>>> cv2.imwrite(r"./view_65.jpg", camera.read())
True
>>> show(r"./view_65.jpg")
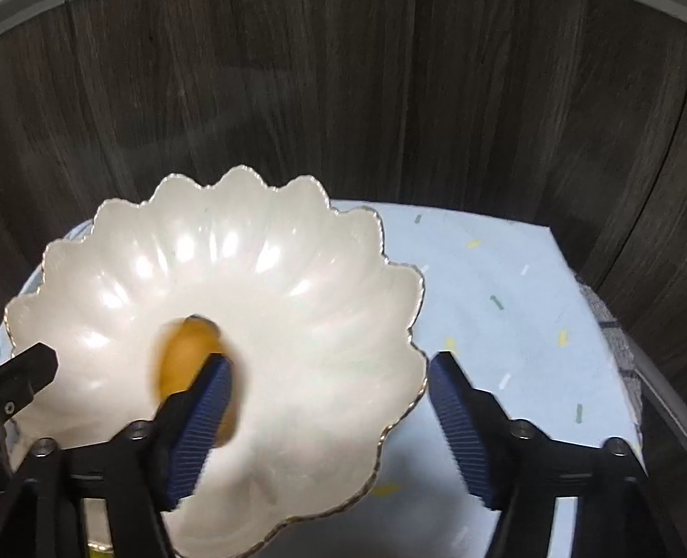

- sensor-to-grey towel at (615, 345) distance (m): 0.237
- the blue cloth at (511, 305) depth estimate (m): 0.270
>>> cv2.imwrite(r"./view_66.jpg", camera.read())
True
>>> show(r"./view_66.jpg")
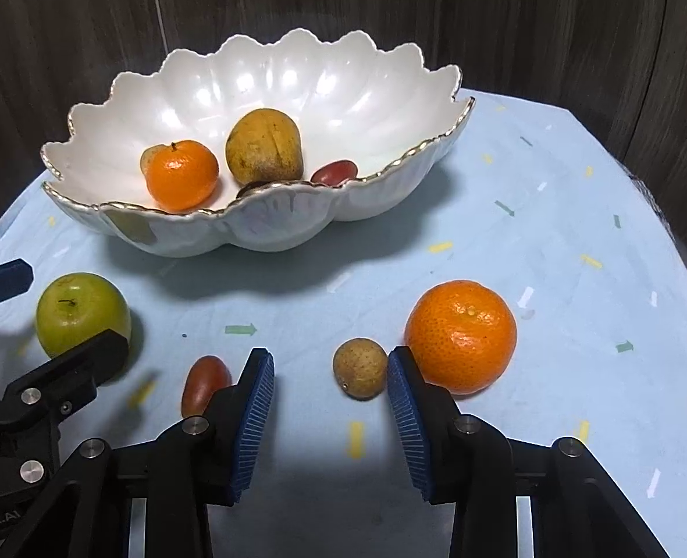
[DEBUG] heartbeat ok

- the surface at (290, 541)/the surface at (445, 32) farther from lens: surface at (445, 32)
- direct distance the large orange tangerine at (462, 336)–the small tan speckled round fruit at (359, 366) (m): 0.039
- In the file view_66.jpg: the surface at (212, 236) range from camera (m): 0.137
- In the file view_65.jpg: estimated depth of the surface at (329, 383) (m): 0.219
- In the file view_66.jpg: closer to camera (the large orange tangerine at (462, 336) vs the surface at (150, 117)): large orange tangerine at (462, 336)
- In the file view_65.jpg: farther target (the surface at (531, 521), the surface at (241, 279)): surface at (241, 279)
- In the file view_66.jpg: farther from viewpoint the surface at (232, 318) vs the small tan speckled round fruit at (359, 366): surface at (232, 318)
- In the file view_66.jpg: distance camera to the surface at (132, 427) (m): 0.125
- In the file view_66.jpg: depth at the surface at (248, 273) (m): 0.180
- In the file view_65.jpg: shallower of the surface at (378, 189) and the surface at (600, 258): surface at (600, 258)
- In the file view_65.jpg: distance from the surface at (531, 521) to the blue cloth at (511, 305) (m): 0.246
